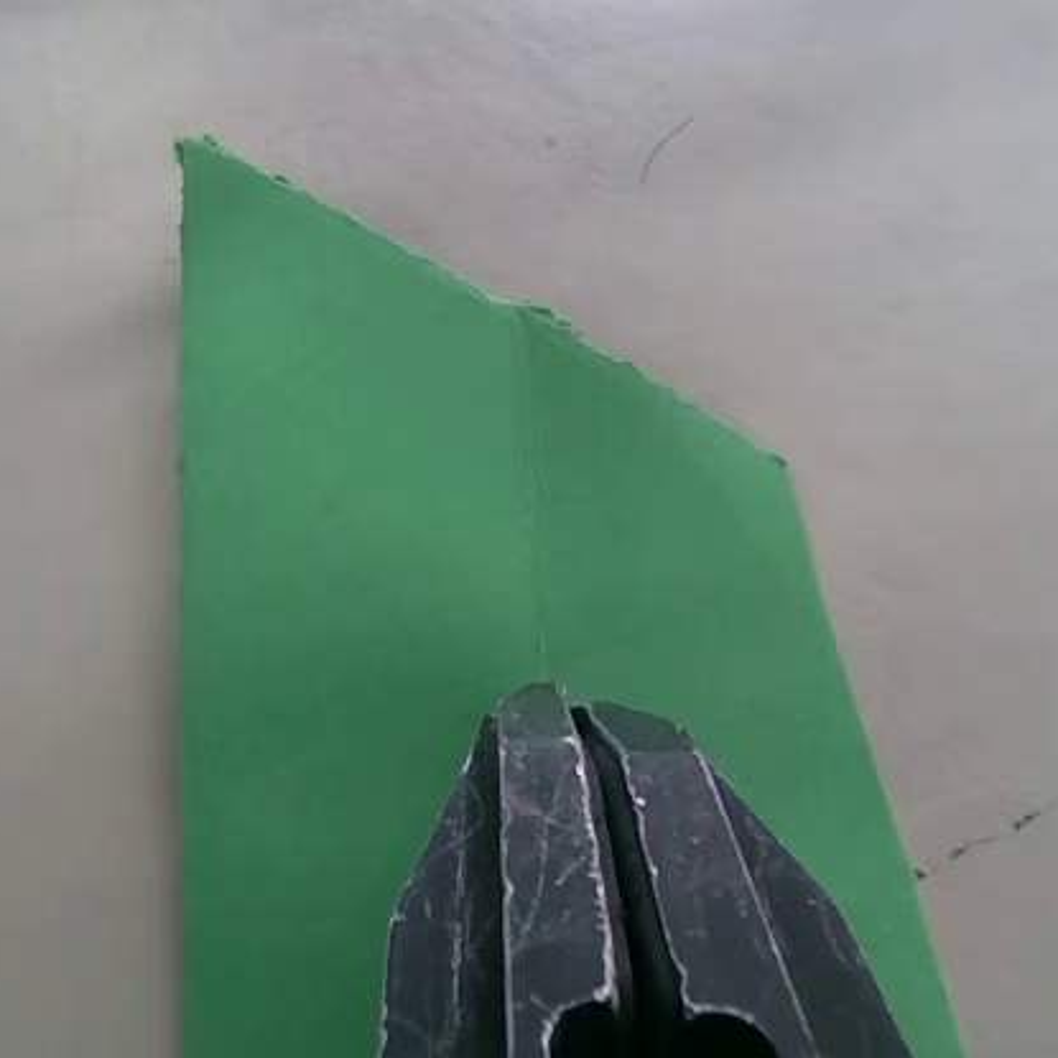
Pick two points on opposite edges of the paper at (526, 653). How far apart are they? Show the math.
True span ≈ 7.3 cm
Edge pixels: (181, 655), (834, 652)
Span in the image = sqrt((834 - 181)^2 + (655 - 652)^2) = 653 px
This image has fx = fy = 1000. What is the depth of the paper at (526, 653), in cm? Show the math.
Distance from the camera = focal length * true span / span in the image = 1000 * 7.3 / 653 = 11.2 cm
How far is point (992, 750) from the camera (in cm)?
10.6
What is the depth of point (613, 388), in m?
0.128
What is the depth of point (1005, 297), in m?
0.136
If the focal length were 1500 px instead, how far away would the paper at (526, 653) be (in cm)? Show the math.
Distance from the camera = focal length * true span / span in the image = 1500 * 7.3 / 653 = 16.8 cm
